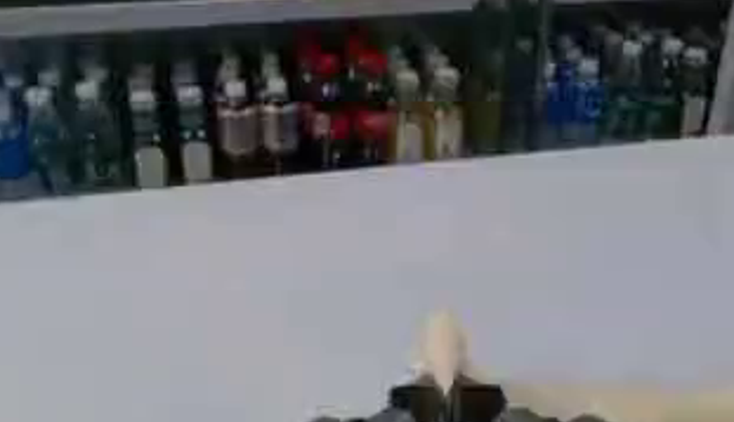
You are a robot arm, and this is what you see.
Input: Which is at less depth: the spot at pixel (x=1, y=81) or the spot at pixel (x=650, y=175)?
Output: spot at pixel (x=650, y=175)
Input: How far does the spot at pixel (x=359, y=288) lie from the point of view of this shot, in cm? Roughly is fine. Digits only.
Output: 41
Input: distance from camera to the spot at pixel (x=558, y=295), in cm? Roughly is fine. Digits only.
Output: 41
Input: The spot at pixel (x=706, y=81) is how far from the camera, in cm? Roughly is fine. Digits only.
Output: 140
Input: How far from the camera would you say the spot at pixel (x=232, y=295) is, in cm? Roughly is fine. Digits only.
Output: 41
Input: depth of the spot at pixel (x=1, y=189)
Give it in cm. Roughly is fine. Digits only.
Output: 123
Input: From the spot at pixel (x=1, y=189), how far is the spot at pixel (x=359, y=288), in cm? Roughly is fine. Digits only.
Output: 100
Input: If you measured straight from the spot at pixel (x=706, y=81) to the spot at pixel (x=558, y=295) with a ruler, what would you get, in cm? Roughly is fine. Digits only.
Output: 116
